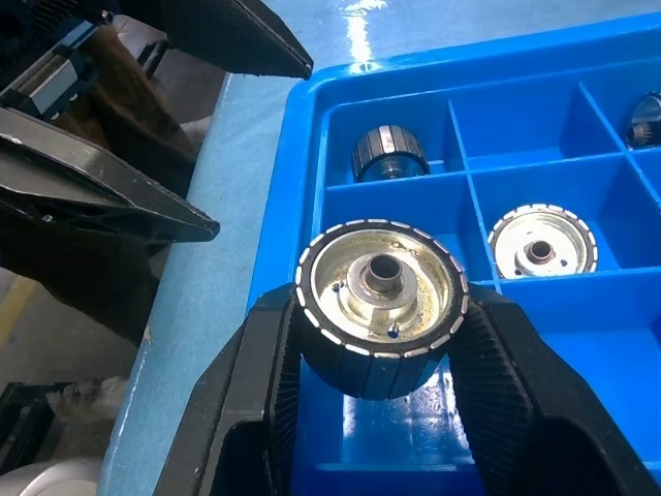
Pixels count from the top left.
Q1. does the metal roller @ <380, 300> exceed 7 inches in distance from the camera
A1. No.

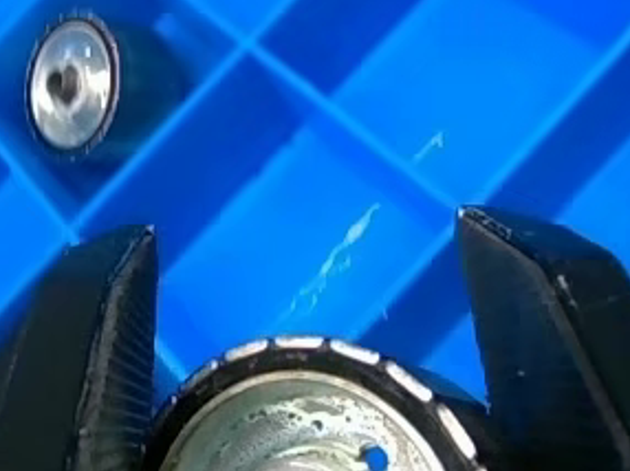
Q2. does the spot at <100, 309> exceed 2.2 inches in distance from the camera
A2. Yes.

